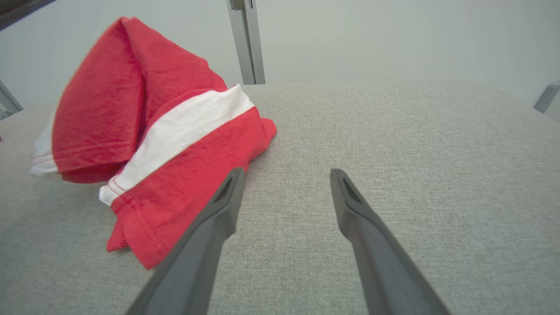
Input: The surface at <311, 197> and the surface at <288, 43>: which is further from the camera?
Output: The surface at <288, 43>
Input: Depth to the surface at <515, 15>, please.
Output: About 53.8 cm
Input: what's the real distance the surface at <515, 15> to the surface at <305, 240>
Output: About 84.2 cm
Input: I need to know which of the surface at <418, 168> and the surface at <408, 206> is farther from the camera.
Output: The surface at <418, 168>
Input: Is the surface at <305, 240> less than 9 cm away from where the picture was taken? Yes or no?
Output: No
